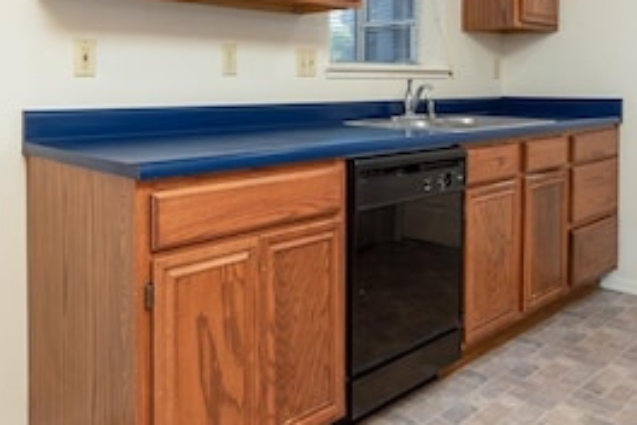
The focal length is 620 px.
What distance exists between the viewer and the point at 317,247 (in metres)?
1.74

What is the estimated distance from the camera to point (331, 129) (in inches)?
92.3

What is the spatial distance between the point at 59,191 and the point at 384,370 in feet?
3.68

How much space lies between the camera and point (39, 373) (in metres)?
1.77

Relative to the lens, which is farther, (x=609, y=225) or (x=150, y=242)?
(x=609, y=225)

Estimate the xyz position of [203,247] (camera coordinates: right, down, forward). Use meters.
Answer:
(-0.27, 0.07, 1.46)

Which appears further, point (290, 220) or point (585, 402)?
point (585, 402)

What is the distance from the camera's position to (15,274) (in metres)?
1.74

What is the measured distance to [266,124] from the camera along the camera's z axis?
2231 mm

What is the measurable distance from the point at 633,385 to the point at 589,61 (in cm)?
167

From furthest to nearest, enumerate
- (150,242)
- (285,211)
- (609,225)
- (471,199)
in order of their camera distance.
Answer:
(609,225), (471,199), (285,211), (150,242)

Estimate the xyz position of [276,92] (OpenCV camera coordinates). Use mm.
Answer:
(-173, -476, 2354)

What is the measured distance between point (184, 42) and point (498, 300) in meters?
1.54

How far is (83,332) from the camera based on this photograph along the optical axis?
1556 mm

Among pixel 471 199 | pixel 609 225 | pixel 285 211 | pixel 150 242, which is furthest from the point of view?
pixel 609 225

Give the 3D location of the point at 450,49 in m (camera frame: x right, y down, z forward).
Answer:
(0.68, -0.88, 3.25)

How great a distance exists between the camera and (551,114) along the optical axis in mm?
3458

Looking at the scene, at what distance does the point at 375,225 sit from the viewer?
6.27ft

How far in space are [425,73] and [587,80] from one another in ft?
2.96

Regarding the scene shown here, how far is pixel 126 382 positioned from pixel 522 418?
1329 mm

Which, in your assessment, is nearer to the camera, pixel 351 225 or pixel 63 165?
pixel 63 165

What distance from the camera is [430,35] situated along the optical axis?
3.16 metres

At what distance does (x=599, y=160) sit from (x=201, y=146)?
7.25ft
